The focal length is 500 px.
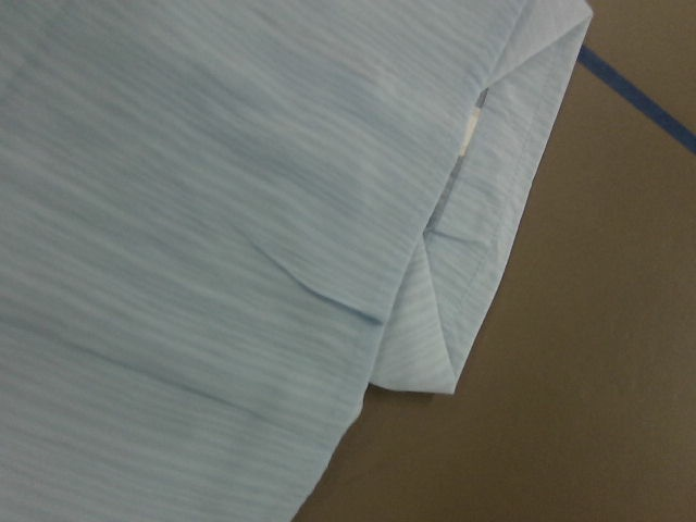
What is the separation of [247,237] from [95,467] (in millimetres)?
96

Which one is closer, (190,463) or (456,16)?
(190,463)

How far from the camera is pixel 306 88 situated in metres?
0.203

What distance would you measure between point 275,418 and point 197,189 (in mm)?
93

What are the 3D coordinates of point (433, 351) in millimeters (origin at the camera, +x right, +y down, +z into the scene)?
(36, 40, 216)

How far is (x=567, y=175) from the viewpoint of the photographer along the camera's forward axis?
0.249 metres

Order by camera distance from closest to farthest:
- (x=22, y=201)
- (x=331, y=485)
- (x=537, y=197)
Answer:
(x=22, y=201)
(x=331, y=485)
(x=537, y=197)

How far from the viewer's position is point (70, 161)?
0.173 metres

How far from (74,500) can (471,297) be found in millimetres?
173

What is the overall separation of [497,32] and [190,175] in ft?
0.508

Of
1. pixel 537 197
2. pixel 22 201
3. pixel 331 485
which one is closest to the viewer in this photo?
pixel 22 201

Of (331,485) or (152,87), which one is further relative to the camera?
(331,485)

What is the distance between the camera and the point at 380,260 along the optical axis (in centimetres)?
21.3

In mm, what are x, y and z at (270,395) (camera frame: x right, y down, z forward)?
(-31, 53, 195)

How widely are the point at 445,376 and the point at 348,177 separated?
0.310 feet

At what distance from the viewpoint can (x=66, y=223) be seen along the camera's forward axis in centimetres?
17.1

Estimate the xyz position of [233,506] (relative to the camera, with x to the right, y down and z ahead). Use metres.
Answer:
(-0.044, 0.094, 0.192)

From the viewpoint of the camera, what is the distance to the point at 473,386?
231 millimetres

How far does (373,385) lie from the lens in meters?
0.215

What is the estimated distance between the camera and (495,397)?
23.5cm

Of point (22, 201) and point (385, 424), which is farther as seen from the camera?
point (385, 424)

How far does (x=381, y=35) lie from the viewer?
21.5cm
